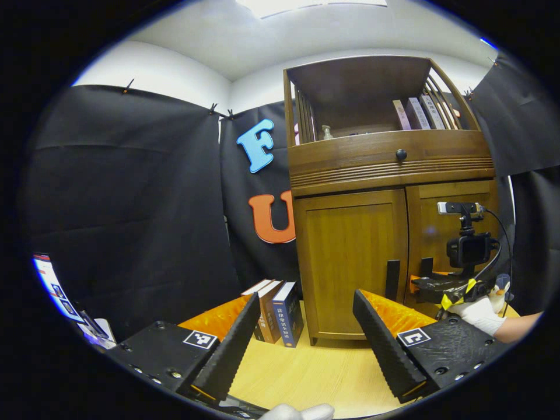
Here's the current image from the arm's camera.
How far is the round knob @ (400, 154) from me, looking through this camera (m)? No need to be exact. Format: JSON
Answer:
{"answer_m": 0.33}
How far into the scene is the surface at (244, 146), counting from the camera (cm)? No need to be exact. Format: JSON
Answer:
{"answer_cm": 105}
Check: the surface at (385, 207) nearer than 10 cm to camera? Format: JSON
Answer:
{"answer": false}
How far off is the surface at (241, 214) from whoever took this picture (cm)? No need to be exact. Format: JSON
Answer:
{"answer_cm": 104}
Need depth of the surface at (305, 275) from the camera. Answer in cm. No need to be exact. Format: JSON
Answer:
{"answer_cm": 45}
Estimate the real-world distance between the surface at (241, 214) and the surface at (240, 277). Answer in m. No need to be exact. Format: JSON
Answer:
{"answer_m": 0.44}
